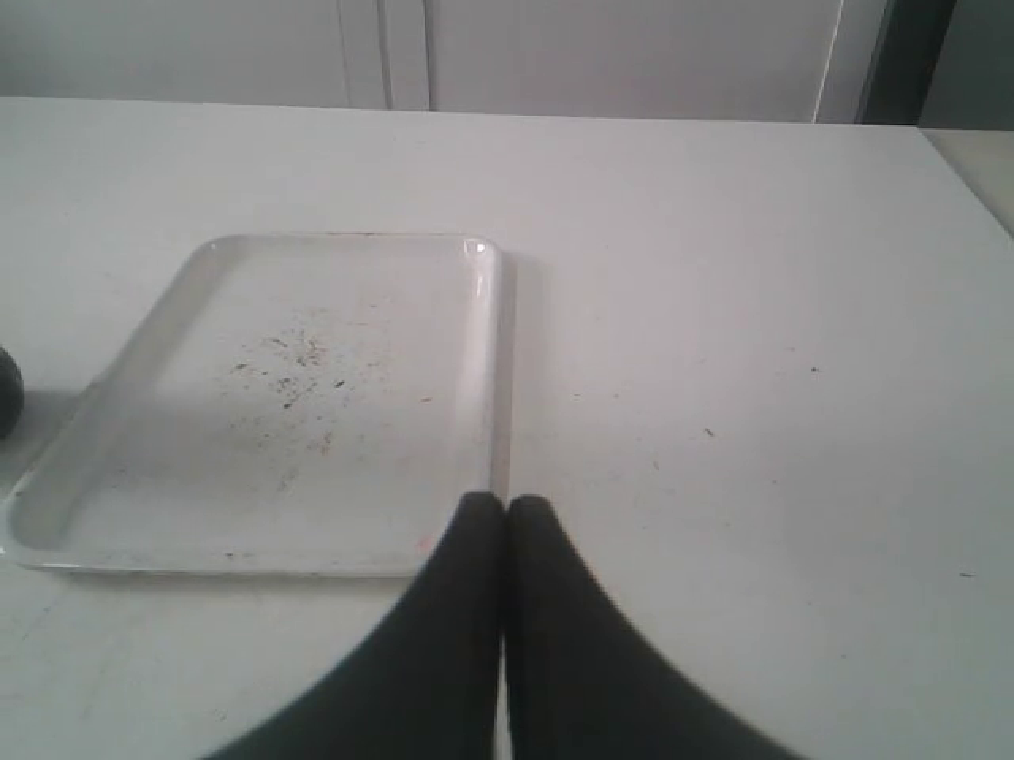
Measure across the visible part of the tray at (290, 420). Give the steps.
Physical size ≈ 19.6 cm
Edges: (85, 399), (492, 408)
Size in pixels = sqrt((492 - 85)^2 + (408 - 399)^2) = 407 px
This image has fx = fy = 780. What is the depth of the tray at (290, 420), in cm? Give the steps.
Distance = focal length * physical size / size in pixels = 780 * 19.6 / 407 = 37.6 cm
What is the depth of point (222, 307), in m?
0.455
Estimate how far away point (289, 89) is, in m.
1.201
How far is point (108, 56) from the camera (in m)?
1.206
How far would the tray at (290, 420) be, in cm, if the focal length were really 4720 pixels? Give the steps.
Distance = focal length * physical size / size in pixels = 4720 * 19.6 / 407 = 227.3 cm
